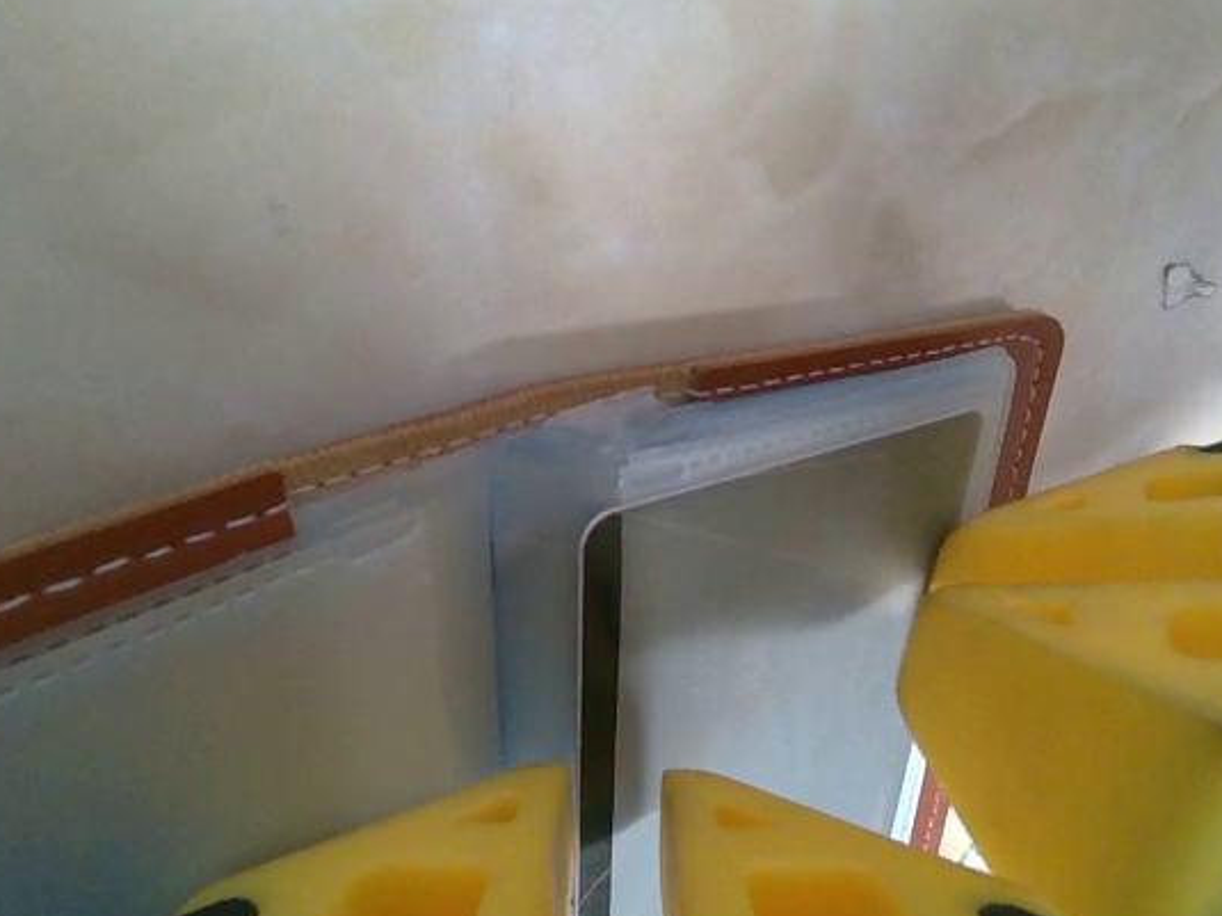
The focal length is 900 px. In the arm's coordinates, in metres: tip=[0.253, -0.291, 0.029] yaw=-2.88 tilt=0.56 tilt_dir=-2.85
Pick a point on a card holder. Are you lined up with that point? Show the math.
Card holder: at (165, 693)
Spot straight below the gripper: (599, 787)
Gap right in the image ≈ -0.038 m
Gap up in the image ≈ 0.025 m
Image right, in the arm's axes = (cos(yaw), sin(yaw)) = (cos(-2.88), sin(-2.88)) = (-0.966, -0.259)
Image up, in the arm's axes = (-sin(yaw), cos(yaw)) = (0.259, -0.966)
Move = gap right · image right + gap up · image up = -0.038 · (-0.966, -0.259) + 0.025 · (0.259, -0.966) = (0.043, -0.014) m
Goal = tip + move = (0.253, -0.291) + (0.043, -0.014) = (0.296, -0.305) m
Distance to move = √(0.043² + (-0.014)²) = 0.045 m
Lined up (within 0.02 m)? 0.045 ≥ 0.02, so no
